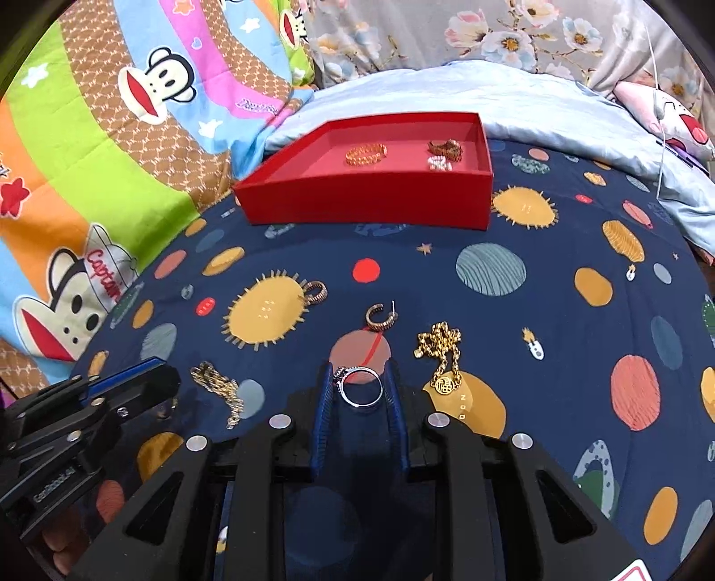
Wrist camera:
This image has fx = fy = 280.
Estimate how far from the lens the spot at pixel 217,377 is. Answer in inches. 6.4 inches
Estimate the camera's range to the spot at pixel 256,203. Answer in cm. 25.2 centimeters
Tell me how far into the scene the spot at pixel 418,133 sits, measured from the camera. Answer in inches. 13.9 inches
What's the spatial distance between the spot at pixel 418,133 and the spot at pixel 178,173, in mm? 396 millimeters
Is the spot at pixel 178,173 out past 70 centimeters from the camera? no
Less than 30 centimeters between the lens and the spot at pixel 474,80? no
